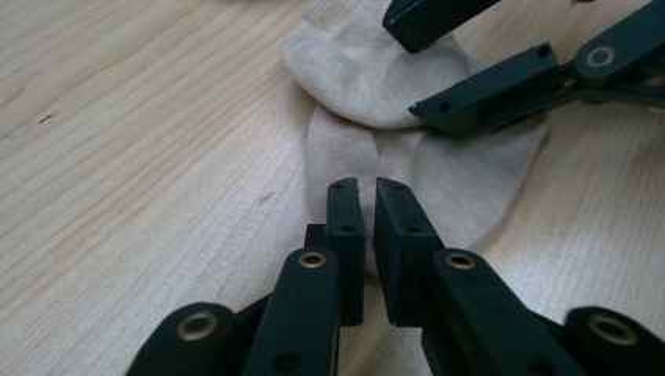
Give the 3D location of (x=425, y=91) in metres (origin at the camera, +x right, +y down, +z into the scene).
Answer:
(0.035, -0.036, 0.127)

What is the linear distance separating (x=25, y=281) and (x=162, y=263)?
41 mm

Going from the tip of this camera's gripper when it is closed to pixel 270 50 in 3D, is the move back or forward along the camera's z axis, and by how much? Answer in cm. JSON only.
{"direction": "forward", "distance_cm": 4.0}

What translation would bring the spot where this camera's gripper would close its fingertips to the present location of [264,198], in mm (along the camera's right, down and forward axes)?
(-34, -3, 7)

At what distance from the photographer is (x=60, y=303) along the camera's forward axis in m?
0.102

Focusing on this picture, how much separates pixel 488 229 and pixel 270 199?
7.4cm

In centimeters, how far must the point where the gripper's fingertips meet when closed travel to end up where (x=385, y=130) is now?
2.7

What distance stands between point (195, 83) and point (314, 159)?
70 mm

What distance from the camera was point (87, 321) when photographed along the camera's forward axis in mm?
100

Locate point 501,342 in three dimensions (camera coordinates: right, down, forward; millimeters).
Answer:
(23, 21, 46)

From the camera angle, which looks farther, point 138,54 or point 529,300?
point 138,54

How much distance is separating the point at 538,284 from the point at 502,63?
0.069m

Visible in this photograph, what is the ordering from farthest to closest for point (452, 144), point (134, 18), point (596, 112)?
point (134, 18)
point (596, 112)
point (452, 144)

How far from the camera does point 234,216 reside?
0.380 ft

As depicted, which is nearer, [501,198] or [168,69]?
[501,198]

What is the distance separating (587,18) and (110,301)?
238mm

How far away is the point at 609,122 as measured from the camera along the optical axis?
5.45 inches

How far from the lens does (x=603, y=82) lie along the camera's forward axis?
8.8 centimetres

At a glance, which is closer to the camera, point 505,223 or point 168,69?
point 505,223

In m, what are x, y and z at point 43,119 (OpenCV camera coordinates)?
(-0.114, -0.027, 0.133)

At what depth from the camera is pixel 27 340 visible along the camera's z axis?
0.097 m

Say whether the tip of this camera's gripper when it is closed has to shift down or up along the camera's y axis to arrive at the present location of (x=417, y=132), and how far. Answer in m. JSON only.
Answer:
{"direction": "up", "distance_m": 0.025}

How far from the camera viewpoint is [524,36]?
16.0 centimetres

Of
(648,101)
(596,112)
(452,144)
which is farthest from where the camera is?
(596,112)

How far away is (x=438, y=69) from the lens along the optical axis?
0.131m

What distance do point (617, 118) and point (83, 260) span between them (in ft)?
0.680

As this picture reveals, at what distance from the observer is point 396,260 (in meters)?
0.071
